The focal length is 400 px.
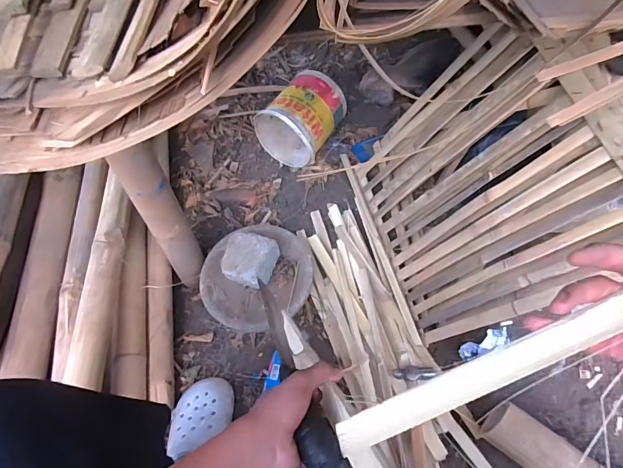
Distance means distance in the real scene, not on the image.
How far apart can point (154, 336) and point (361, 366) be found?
16.91 inches

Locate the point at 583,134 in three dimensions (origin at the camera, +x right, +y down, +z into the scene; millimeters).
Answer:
(411, -150, 603)

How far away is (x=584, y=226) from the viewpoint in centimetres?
59.7

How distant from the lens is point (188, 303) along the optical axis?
36.53 inches

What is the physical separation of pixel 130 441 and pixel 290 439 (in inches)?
15.50

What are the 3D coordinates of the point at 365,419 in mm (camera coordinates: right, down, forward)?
(43, 146, 314)

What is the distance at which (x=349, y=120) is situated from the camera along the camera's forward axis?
45.61 inches

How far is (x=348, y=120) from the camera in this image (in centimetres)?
115.7

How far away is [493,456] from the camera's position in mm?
728

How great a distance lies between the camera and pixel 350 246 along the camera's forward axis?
2.982 ft

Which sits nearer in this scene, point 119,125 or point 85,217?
point 119,125

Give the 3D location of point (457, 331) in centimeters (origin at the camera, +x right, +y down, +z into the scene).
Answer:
(28.0, 18.8, 76.8)

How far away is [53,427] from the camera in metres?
0.492

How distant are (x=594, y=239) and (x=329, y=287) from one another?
0.511 metres

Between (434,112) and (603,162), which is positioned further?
(434,112)

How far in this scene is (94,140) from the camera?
1.043 feet

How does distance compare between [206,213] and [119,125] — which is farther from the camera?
[206,213]

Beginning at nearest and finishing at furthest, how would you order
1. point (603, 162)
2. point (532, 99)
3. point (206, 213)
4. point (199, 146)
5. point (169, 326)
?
point (603, 162), point (532, 99), point (169, 326), point (206, 213), point (199, 146)

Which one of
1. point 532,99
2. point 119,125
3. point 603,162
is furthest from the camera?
point 532,99

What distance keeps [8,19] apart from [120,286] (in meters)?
0.589

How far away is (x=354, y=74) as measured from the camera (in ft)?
4.103

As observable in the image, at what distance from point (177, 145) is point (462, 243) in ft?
2.666

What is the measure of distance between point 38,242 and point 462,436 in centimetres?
91.6
